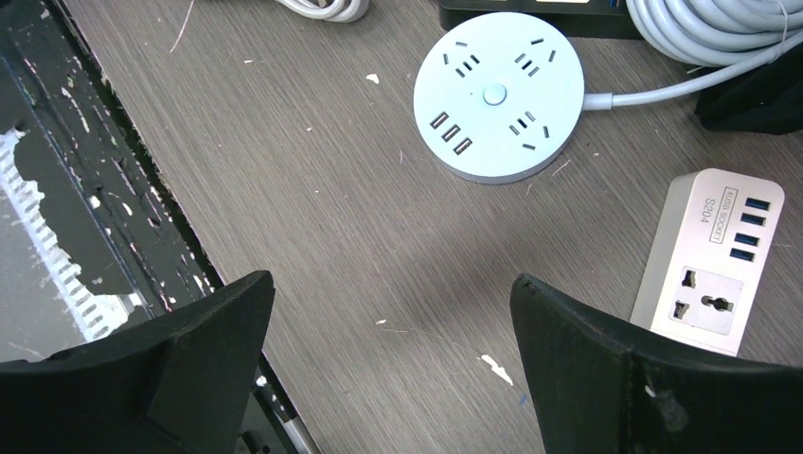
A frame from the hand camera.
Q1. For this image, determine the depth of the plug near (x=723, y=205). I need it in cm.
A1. about 24.0cm

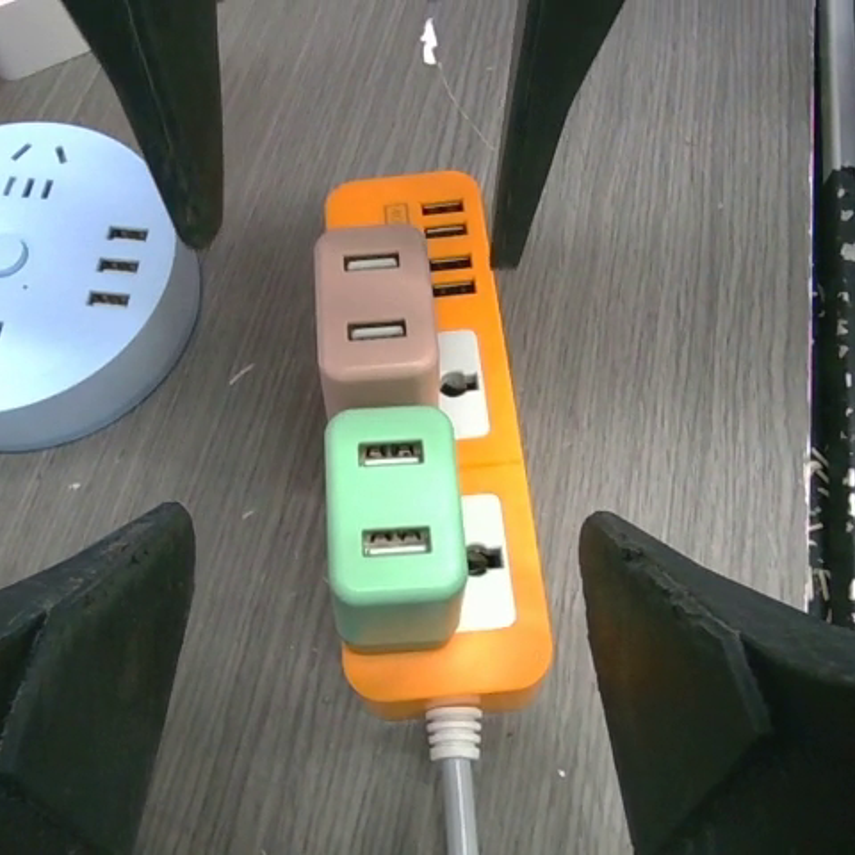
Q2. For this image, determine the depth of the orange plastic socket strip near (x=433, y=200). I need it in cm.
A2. about 23.7cm

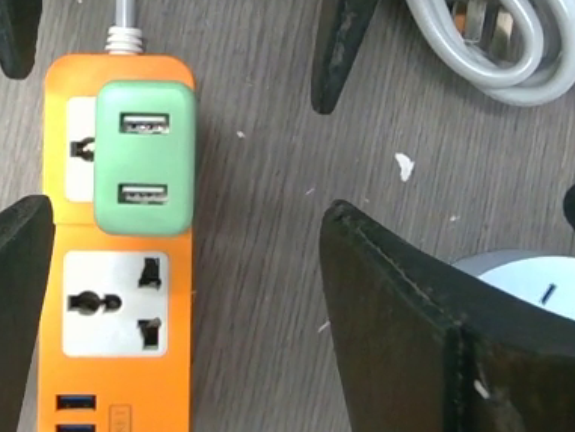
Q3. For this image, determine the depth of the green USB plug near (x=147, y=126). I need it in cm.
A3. about 16.5cm

